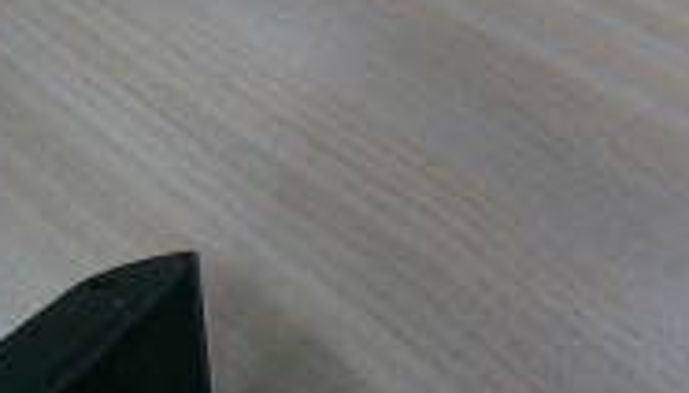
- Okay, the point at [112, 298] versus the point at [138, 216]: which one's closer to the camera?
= point at [112, 298]
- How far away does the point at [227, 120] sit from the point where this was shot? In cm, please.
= 12.6
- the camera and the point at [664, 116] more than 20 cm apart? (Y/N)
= N
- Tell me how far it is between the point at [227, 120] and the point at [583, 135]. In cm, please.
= 5.3
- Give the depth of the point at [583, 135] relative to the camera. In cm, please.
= 11.4
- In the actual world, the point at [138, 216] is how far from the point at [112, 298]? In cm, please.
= 4.7
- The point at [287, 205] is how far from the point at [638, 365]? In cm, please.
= 5.3
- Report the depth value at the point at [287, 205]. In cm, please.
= 11.7
